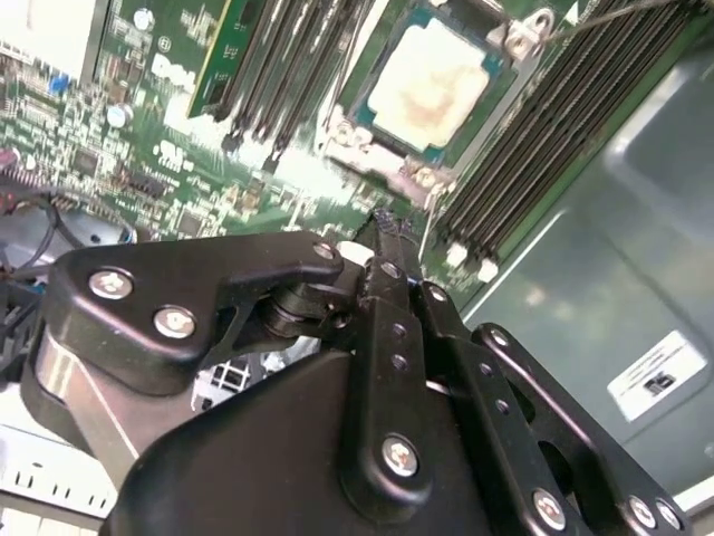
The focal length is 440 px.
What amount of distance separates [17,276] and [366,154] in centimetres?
18.7

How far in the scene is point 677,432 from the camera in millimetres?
128

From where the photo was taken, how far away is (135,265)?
0.249 feet

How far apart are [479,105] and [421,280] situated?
0.364 ft

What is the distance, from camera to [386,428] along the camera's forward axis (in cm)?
6.6

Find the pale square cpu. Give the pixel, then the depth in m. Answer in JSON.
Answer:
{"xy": [431, 84], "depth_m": 0.193}

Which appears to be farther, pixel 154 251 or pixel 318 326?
pixel 318 326

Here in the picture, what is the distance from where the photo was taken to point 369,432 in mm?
63

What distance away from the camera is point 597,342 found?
0.172 metres

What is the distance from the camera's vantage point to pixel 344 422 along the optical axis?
0.233 feet

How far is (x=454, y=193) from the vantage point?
0.750 feet

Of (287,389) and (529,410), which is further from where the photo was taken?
(529,410)

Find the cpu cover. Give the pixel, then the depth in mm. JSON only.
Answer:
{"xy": [375, 142], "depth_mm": 210}

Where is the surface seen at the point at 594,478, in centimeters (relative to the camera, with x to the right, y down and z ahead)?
(4.8, 4.3, 8.8)

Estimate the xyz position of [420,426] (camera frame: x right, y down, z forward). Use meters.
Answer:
(0.010, 0.025, 0.070)

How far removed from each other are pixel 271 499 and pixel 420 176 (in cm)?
18.5

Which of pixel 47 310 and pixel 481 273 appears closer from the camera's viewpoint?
pixel 47 310

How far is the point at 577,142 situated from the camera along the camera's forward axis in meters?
0.210

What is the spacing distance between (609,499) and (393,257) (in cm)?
8.1
